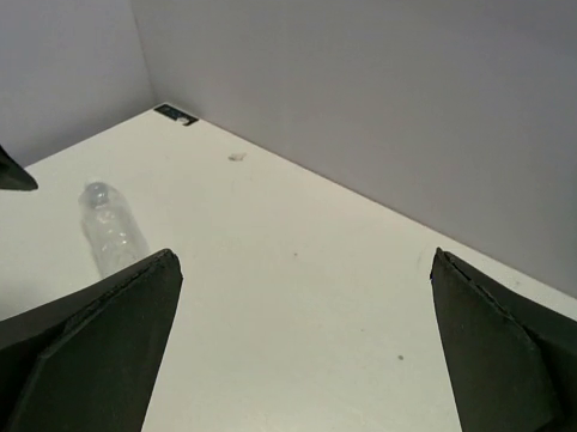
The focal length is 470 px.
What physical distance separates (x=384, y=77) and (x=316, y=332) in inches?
13.49

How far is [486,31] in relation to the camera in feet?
1.629

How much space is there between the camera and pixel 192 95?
93.8cm

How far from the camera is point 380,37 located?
0.590 meters

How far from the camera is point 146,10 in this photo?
0.894 m

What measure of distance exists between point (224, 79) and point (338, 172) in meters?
0.273

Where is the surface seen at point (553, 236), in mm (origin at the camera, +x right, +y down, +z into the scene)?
(334, 26, 564)

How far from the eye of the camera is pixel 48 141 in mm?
904

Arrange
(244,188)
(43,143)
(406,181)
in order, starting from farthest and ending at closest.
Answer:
(43,143), (244,188), (406,181)

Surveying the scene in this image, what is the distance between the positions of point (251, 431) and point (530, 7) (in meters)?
0.518

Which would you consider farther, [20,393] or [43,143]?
[43,143]

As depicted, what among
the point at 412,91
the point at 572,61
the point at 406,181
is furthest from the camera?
the point at 406,181

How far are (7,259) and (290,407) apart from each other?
455mm

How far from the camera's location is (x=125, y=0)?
2.941ft

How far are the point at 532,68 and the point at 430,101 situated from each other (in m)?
0.132

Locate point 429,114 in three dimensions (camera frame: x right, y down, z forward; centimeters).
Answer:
(18.4, -13.3, 59.9)

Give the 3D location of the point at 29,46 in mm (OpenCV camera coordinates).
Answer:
(-433, -285, 811)

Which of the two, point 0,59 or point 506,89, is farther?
point 0,59

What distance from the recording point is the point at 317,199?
2.482 ft

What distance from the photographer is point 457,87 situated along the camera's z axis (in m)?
0.553

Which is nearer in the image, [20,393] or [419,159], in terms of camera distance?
[20,393]

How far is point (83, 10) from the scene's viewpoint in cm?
84.9

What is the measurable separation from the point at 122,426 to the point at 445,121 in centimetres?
56.0
